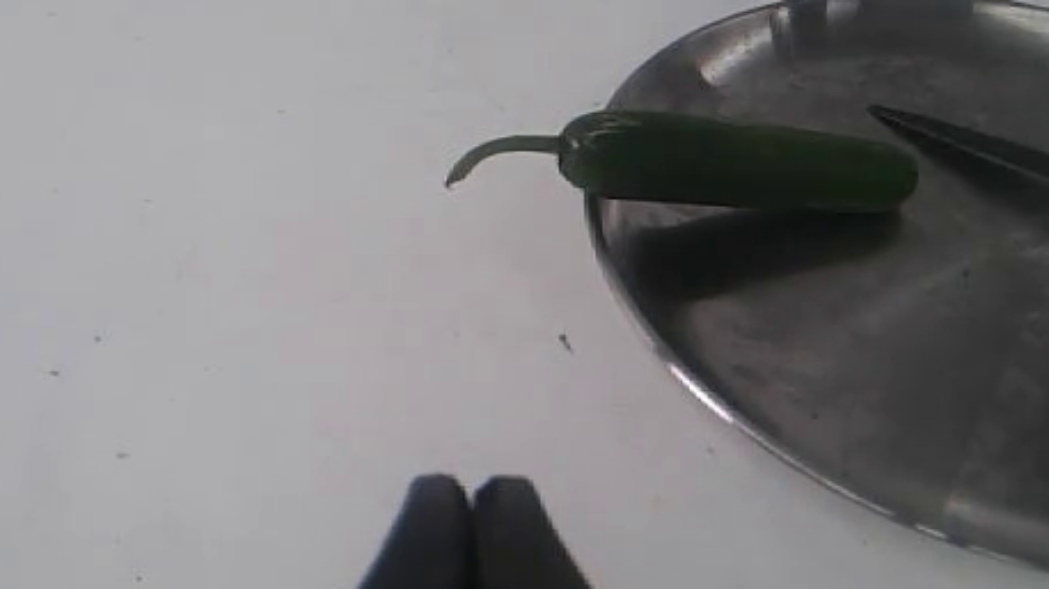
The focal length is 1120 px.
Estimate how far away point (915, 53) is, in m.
0.42
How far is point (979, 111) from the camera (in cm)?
39.0
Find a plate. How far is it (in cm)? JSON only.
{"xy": [871, 377], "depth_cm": 29.3}
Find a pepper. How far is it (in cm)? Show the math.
Pixel: (736, 163)
Endpoints: (485, 144), (916, 176)
Size in pixels = √((916 - 485)² + (176 - 144)²) = 432 px
Physical size ≈ 13.2 cm
Depth = focal length · physical size / size in pixels = 1120 · 13.2 / 432 = 34.2 cm
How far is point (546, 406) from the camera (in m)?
0.28
